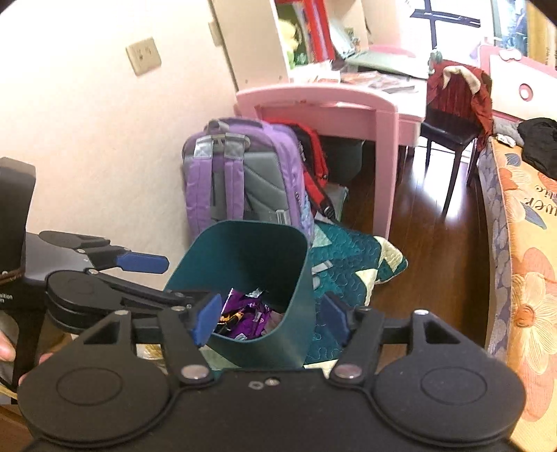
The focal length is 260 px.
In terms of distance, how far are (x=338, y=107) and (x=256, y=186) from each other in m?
0.33

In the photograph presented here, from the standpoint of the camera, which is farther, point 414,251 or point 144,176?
point 414,251

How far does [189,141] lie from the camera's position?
0.59 meters

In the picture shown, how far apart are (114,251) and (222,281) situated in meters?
0.38

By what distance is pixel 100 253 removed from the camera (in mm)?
174

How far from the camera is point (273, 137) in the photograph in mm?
523

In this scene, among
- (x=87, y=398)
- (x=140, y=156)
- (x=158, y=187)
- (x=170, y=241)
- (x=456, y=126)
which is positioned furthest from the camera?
(x=456, y=126)

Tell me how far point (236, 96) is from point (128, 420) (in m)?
0.86

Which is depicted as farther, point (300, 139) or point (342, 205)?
point (342, 205)

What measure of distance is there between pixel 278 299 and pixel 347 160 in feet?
2.52

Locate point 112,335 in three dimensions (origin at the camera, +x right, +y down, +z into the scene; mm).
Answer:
(-56, 34, 72)

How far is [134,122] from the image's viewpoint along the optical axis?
0.52m

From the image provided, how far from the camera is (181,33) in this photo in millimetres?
517

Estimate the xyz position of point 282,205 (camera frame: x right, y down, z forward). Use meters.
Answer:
(0.020, -0.069, 0.580)

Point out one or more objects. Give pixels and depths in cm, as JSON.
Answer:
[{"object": "purple chip bag", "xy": [244, 316], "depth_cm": 44.3}, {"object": "teal quilt", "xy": [348, 261], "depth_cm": 71.9}]

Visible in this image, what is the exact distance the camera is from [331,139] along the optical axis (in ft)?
3.31

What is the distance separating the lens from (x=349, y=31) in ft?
3.87

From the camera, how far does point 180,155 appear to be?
666 mm
